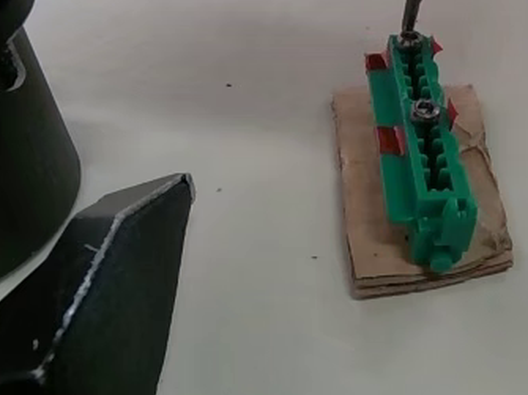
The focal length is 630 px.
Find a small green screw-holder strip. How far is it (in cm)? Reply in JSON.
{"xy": [426, 188], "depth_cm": 9.6}
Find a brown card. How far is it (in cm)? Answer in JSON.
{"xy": [383, 271], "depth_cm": 9.9}
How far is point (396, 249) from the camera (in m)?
0.10
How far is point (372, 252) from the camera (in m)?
0.10
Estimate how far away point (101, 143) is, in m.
0.12
